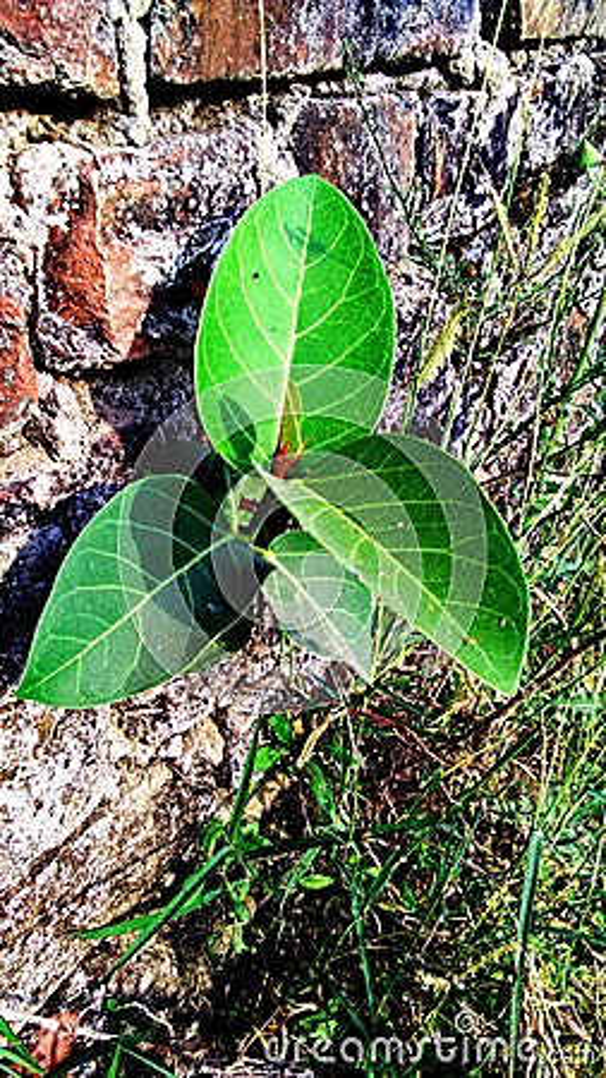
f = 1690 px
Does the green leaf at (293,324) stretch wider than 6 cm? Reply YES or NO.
YES
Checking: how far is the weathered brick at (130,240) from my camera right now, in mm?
667
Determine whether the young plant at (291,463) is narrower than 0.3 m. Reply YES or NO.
YES
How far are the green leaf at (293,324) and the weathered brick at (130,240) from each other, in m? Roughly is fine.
0.08
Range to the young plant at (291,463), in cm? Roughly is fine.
71
